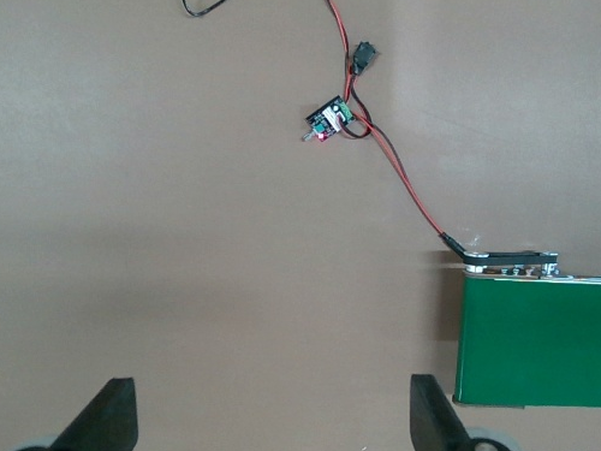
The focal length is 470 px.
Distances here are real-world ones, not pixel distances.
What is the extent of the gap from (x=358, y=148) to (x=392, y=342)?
25.2 cm

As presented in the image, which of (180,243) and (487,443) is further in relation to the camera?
(180,243)

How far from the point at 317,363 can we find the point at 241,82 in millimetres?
368

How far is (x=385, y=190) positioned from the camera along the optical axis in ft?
1.901

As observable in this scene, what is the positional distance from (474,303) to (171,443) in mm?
426

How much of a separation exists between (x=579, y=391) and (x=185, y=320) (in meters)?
0.479

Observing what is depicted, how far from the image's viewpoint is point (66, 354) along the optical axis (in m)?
0.602

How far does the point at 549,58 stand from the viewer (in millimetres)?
558

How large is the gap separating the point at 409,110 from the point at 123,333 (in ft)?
1.500

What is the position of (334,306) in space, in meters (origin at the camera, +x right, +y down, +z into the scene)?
(0.044, 0.102, 0.598)

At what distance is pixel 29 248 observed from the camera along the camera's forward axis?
1.918ft

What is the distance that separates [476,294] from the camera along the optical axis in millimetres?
528

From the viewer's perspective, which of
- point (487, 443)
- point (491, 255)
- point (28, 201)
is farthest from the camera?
point (28, 201)

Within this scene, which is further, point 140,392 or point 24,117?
point 140,392

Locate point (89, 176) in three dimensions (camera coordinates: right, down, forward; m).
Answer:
(-0.260, -0.061, 0.574)

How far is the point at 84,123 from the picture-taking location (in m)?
0.566

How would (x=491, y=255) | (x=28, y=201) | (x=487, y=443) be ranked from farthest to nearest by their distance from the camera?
(x=28, y=201)
(x=491, y=255)
(x=487, y=443)

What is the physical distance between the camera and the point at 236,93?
56.2cm

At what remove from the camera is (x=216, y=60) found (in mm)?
557

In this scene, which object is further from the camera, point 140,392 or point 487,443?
point 140,392

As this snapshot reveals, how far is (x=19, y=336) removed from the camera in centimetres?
59.9

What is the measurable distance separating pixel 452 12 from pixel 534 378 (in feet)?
1.452

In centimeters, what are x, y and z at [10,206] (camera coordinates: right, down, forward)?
(-36.1, -2.4, 57.8)
